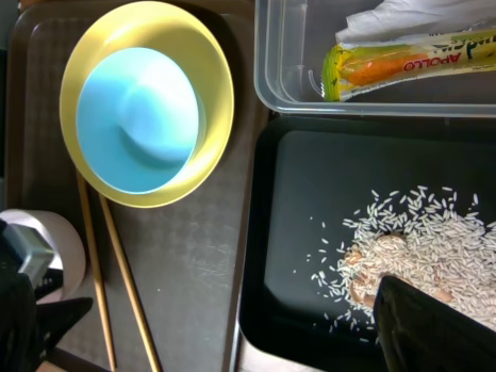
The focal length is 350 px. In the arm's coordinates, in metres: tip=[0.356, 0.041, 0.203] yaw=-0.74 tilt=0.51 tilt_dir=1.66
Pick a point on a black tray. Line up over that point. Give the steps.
Black tray: pixel (327, 159)
Where the gripper would land: (296, 199)
Gap right in the image: about 0.023 m
Gap up in the image: about 0.034 m
Image right, in the arm's axes = (cos(yaw), sin(yaw)) = (cos(-0.74), sin(-0.74)) = (0.738, -0.674)
Image up, in the arm's axes = (-sin(yaw), cos(yaw)) = (0.674, 0.738)
Move = gap right * image right + gap up * image up = 0.023 * (0.738, -0.674) + 0.034 * (0.674, 0.738) = (0.040, 0.010) m
Target = tip + move = (0.356, 0.041) + (0.040, 0.010) = (0.396, 0.051) m
Distance to move = sqrt(0.040^2 + 0.010^2) = 0.041 m
Lined up already (within 0.02 m)? 0.041 >= 0.02, so no
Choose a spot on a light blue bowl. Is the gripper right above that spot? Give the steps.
Light blue bowl: pixel (137, 109)
Where the gripper would land: (296, 199)
Gap right in the image: about -0.151 m
Gap up in the image: about 0.079 m
Image right, in the arm's axes = (cos(yaw), sin(yaw)) = (cos(-0.74), sin(-0.74)) = (0.738, -0.674)
Image up, in the arm's axes = (-sin(yaw), cos(yaw)) = (0.674, 0.738)
Move = gap right * image right + gap up * image up = -0.151 * (0.738, -0.674) + 0.079 * (0.674, 0.738) = (-0.058, 0.160) m
Target = tip + move = (0.356, 0.041) + (-0.058, 0.160) = (0.298, 0.201) m
Distance to move = sqrt((-0.058)^2 + 0.160^2) = 0.170 m
Lined up (within 0.02 m)? 0.170 >= 0.02, so no
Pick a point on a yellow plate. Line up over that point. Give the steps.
Yellow plate: pixel (152, 25)
Where the gripper would land: (296, 199)
Gap right in the image: about -0.131 m
Gap up in the image: about 0.154 m
Image right, in the arm's axes = (cos(yaw), sin(yaw)) = (cos(-0.74), sin(-0.74)) = (0.738, -0.674)
Image up, in the arm's axes = (-sin(yaw), cos(yaw)) = (0.674, 0.738)
Move = gap right * image right + gap up * image up = -0.131 * (0.738, -0.674) + 0.154 * (0.674, 0.738) = (0.007, 0.202) m
Target = tip + move = (0.356, 0.041) + (0.007, 0.202) = (0.363, 0.243) m
Distance to move = sqrt(0.007^2 + 0.202^2) = 0.202 m
Lined up already (within 0.02 m)? 0.202 >= 0.02, so no
